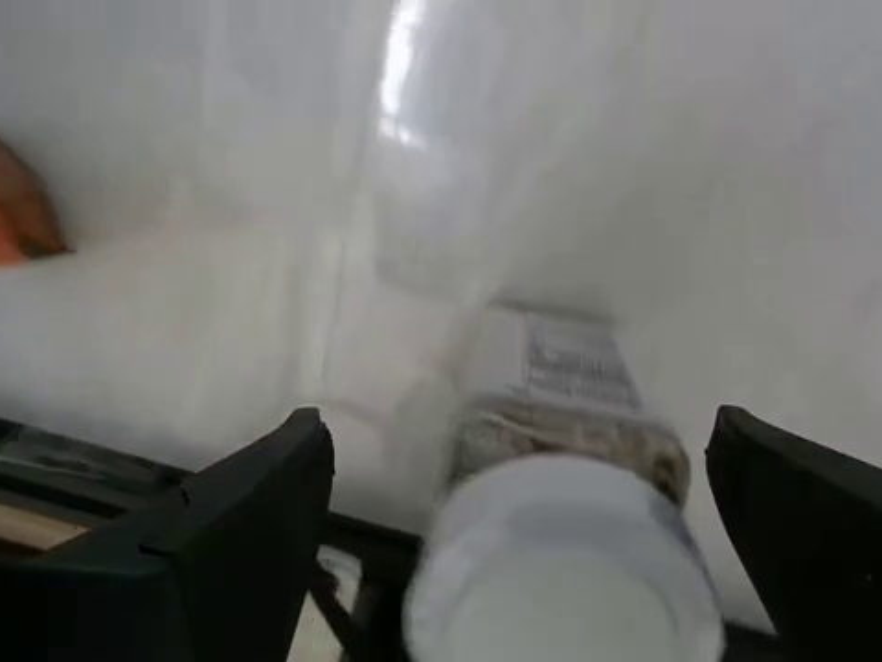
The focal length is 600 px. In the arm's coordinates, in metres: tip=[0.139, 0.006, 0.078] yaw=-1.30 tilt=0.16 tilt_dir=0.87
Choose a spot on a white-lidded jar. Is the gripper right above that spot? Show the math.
White-lidded jar: at (561, 525)
Going straight down, the gripper lands at: (520, 440)
Offset right in the image ≈ 0.005 m
Offset up in the image ≈ 0.004 m
Image right, in the arm's axes = (cos(yaw), sin(yaw)) = (cos(-1.30), sin(-1.30)) = (0.267, -0.964)
Image up, in the arm's axes = (-sin(yaw), cos(yaw)) = (0.964, 0.267)
Move = offset right × image right + offset up × image up = 0.005 × (0.267, -0.964) + 0.004 × (0.964, 0.267) = (0.005, -0.004) m
Target = tip + move = (0.139, 0.006) + (0.005, -0.004) = (0.144, 0.002) m
Length of the move = √(0.005² + (-0.004)²) = 0.006 m
Lined up (within 0.02 m)? 0.006 < 0.02, so yes
